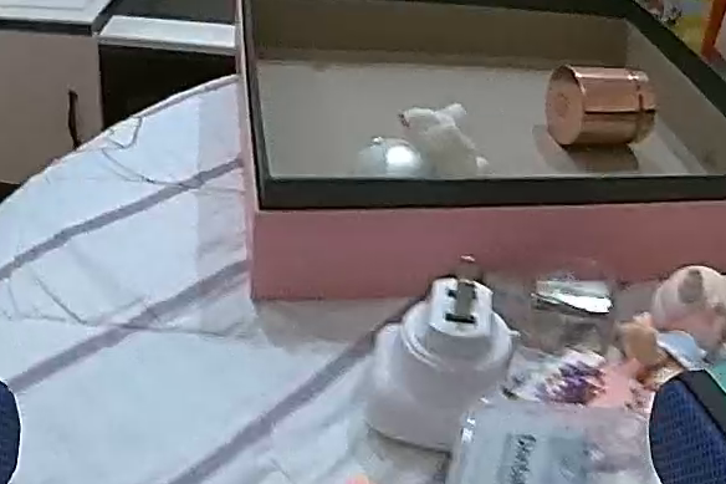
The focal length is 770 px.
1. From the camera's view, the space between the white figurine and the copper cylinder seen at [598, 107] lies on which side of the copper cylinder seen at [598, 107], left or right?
Left
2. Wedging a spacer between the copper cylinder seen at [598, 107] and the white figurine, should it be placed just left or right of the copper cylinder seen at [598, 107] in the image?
Left
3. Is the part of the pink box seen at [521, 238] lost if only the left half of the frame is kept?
Yes
